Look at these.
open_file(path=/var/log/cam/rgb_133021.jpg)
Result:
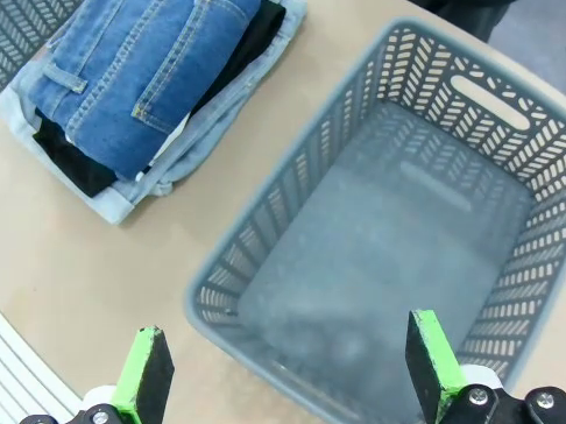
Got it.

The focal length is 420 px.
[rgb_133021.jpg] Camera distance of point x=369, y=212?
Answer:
404 millimetres
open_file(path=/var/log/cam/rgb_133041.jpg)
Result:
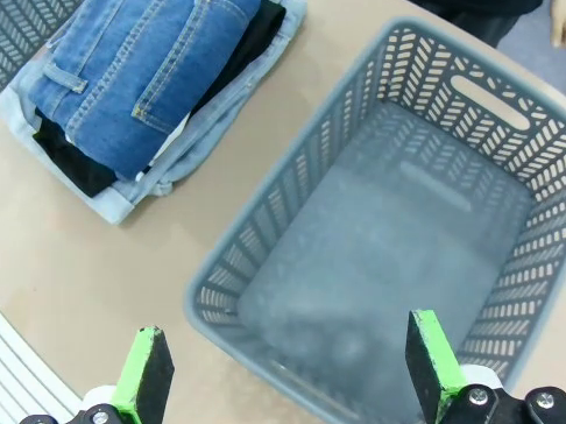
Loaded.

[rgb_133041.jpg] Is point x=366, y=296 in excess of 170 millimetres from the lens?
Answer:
yes
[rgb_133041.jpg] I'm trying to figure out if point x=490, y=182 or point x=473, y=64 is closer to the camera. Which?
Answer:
point x=473, y=64
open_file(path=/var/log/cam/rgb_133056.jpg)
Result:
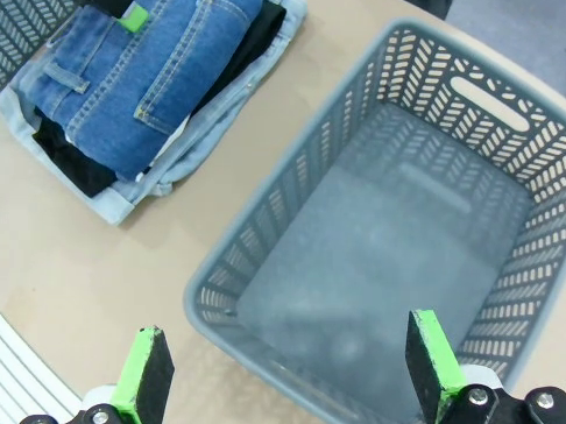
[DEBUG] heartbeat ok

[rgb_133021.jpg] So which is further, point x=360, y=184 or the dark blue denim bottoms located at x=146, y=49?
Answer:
point x=360, y=184
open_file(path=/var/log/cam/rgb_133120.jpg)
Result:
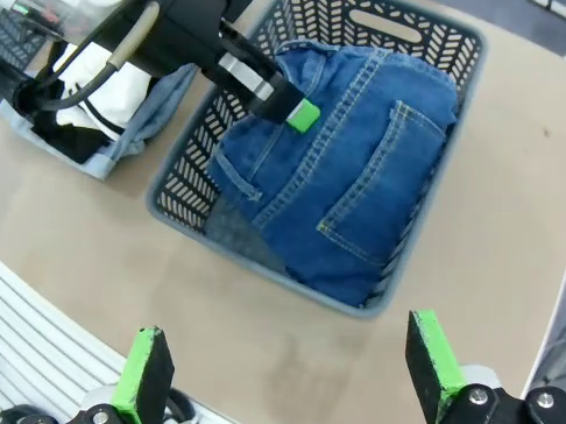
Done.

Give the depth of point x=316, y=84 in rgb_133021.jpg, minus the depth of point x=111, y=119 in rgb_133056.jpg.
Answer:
121 millimetres
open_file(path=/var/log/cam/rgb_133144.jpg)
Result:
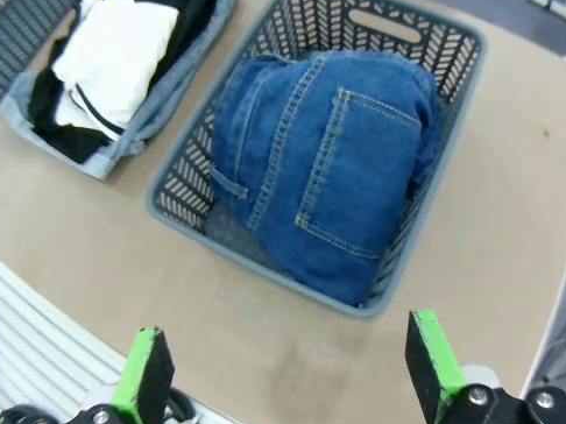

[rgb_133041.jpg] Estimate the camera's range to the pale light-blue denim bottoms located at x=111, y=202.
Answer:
394 millimetres
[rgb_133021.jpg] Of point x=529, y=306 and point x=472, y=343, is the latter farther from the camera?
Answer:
yes
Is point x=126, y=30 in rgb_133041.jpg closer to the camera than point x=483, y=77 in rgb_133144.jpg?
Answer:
yes
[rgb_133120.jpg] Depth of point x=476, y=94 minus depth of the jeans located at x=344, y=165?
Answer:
131 millimetres
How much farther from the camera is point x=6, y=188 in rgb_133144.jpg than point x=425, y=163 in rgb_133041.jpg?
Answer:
120 millimetres
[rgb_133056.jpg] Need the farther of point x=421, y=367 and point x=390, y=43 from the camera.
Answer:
point x=390, y=43
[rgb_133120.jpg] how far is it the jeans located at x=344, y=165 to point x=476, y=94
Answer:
257 millimetres
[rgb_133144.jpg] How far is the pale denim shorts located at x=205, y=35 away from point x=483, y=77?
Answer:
368 millimetres
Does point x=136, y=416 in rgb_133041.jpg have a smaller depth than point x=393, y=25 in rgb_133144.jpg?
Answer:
yes
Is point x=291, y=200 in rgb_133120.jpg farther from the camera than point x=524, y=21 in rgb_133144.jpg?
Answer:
no
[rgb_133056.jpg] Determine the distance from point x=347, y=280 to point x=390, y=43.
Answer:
218 millimetres
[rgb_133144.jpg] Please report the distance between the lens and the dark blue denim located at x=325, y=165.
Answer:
354 millimetres
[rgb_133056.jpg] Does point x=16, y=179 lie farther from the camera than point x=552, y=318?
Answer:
yes
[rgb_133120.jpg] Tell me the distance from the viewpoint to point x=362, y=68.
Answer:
338 millimetres
